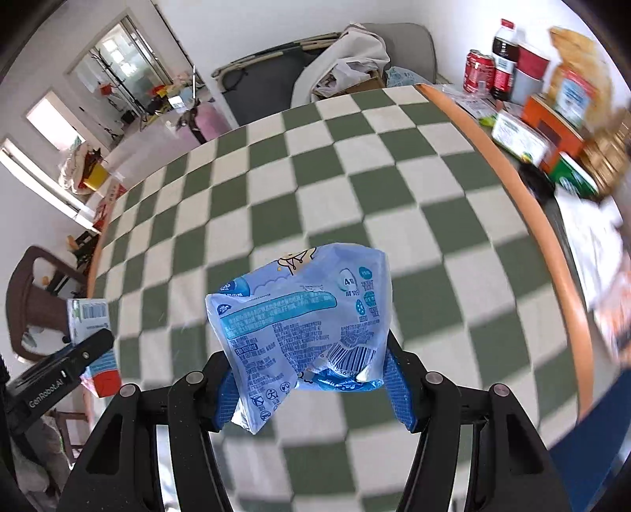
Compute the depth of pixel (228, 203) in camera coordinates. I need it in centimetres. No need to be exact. 37 cm or so.
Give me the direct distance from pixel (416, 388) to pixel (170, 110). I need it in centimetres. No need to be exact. Best guess: 403 cm.
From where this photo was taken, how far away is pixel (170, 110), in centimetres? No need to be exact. Depth: 256 cm.
